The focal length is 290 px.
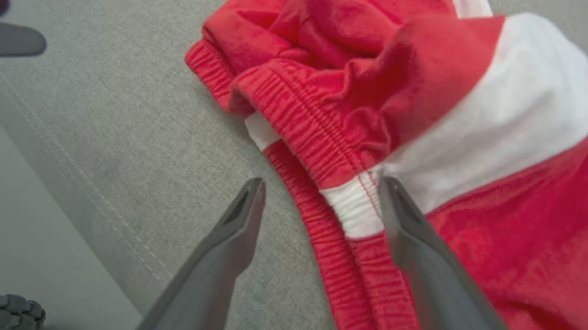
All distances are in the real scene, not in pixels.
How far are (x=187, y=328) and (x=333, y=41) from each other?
107 millimetres

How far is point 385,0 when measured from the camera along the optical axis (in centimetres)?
10.9

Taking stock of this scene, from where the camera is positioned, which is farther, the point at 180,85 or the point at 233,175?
the point at 180,85

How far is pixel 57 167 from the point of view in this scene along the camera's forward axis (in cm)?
17.6

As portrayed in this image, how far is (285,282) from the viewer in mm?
115

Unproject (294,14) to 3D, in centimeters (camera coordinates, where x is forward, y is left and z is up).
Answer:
(12.4, 0.0, 6.5)

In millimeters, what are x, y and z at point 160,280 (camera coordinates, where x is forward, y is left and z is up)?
(128, 58, -50)

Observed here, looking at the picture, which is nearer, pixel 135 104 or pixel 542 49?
pixel 542 49

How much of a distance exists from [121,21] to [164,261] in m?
0.184

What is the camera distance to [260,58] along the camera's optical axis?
0.128m

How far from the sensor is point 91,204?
158mm

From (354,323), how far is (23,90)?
0.266 m

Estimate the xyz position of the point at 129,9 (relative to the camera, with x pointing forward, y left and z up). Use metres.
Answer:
(0.219, 0.124, 0.117)

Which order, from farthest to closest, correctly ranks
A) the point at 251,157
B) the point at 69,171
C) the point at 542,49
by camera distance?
the point at 69,171 > the point at 251,157 > the point at 542,49

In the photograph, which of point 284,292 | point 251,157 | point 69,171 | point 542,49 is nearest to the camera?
point 542,49

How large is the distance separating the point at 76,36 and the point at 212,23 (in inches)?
6.00

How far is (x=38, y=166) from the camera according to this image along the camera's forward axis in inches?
7.22

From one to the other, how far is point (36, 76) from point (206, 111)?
155 millimetres

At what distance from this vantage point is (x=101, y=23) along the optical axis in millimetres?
217

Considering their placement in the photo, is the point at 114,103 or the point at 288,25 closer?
the point at 288,25

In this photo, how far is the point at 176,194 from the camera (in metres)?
0.141

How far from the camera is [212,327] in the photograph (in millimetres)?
66

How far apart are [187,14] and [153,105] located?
81 millimetres
